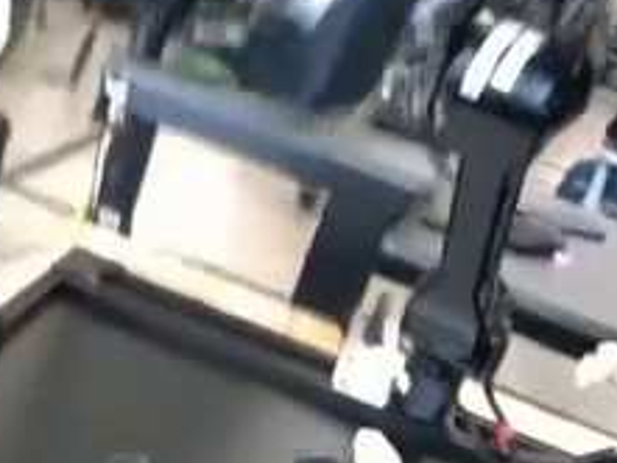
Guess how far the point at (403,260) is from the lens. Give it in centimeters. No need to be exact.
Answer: 116
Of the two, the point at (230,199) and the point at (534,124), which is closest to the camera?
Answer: point at (534,124)
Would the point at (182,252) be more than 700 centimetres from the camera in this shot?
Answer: No
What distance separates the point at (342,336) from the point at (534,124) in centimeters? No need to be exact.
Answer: 41
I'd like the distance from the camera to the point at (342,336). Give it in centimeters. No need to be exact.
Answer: 98
